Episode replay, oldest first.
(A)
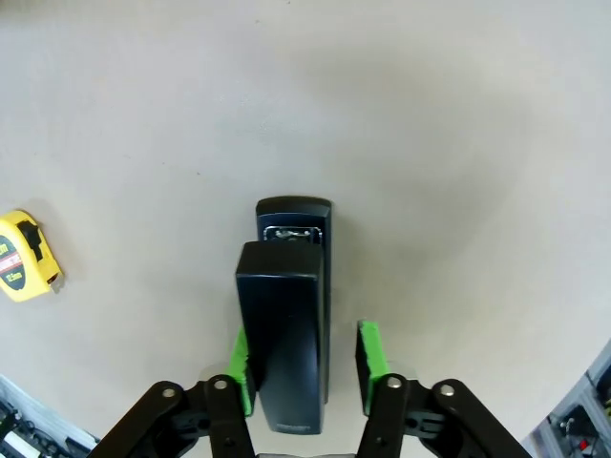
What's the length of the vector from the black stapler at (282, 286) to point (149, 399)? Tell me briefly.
That's roughly 56 mm.

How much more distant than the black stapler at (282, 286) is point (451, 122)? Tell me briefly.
by 23 mm

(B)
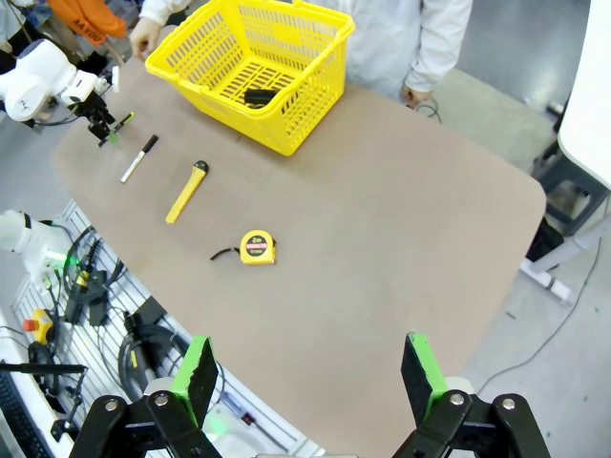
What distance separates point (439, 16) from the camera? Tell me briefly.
Somewhere near 588 mm.

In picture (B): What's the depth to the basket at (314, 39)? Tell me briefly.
About 595 mm.

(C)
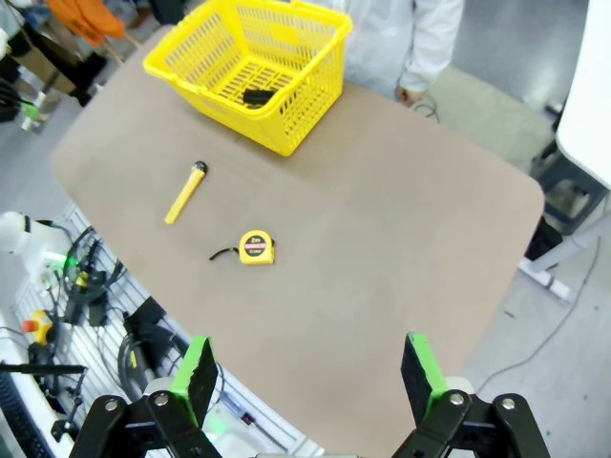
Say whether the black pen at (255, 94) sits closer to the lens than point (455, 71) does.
yes

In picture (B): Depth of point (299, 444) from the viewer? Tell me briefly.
Approximately 616 mm.

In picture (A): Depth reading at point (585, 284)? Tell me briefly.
It's roughly 151 mm from the lens.

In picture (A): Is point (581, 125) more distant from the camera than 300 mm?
no

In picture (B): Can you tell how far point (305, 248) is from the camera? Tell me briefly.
593 mm, roughly.

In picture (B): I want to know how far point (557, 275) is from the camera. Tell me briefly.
1299 mm.

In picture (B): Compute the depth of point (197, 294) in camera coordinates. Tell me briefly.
I'd estimate 608 mm.

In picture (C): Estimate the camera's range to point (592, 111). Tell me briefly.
Roughly 569 mm from the viewpoint.

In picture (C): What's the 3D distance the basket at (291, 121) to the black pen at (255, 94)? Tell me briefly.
They're about 144 mm apart.

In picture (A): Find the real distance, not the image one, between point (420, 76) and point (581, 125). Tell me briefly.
approx 85 mm

